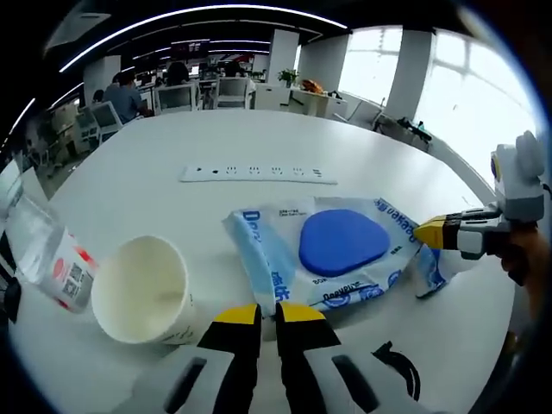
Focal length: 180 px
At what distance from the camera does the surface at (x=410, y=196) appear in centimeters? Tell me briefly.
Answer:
In camera coordinates, the surface at (x=410, y=196) has a depth of 36.8 cm.
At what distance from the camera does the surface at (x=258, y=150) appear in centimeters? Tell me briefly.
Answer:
In camera coordinates, the surface at (x=258, y=150) has a depth of 39.9 cm.
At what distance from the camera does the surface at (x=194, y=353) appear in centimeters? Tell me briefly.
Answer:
In camera coordinates, the surface at (x=194, y=353) has a depth of 5.4 cm.
